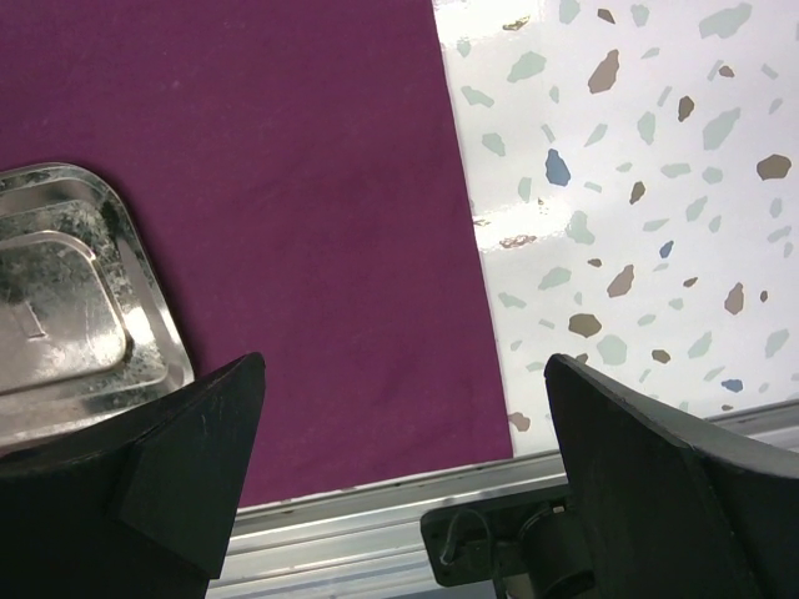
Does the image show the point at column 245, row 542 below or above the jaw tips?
below

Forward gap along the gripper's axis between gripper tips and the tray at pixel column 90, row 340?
roughly 9.6 centimetres

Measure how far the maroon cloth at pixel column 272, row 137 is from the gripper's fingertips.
roughly 17.3 centimetres

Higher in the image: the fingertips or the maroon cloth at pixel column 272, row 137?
the maroon cloth at pixel column 272, row 137

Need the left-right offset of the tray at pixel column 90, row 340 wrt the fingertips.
19.8 centimetres to the left

